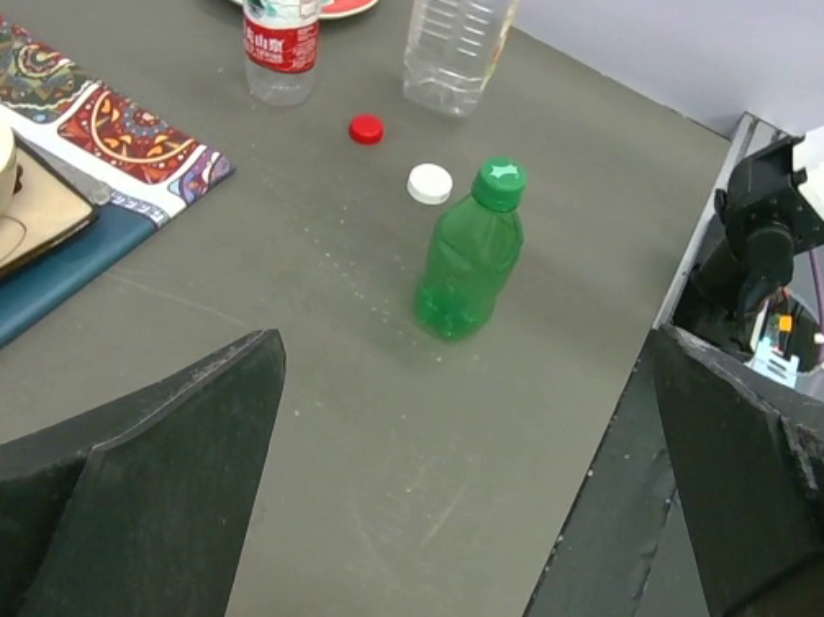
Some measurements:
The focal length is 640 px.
the depth move for the green cap at (497, 187) to reach the white cap at (428, 179), relative to the camera, is farther
Horizontal move in the image needed to bring the green cap at (497, 187) to the red cap at (366, 128): left.
From the red cap at (366, 128), the spot where the white cap at (428, 179) is lies, in the camera's frame, 6 cm to the right, 5 cm down and 2 cm back.
